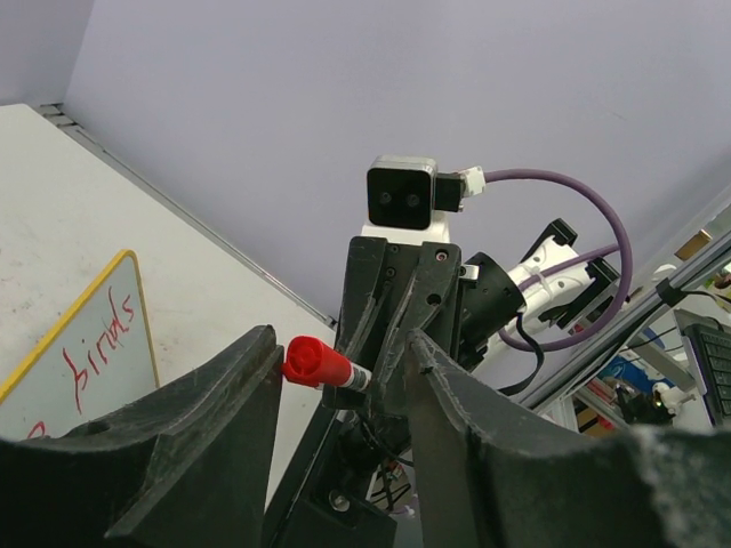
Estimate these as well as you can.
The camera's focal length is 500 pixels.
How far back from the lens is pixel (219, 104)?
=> 85.0 cm.
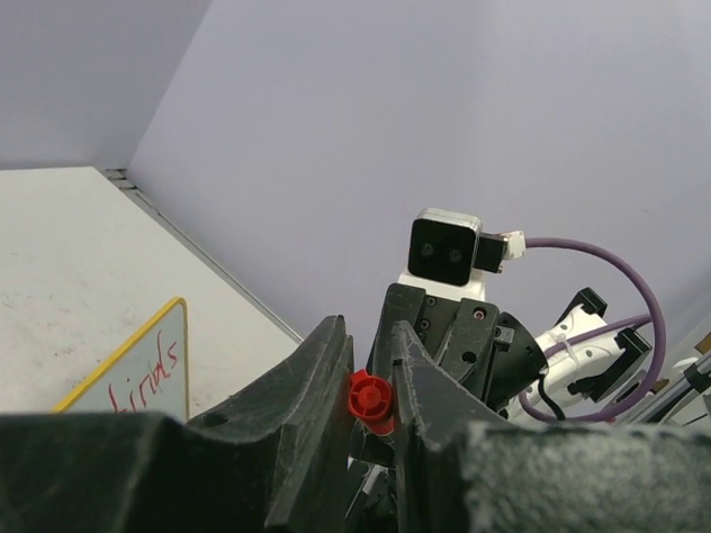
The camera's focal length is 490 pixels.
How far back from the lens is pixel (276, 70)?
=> 87.7 cm.
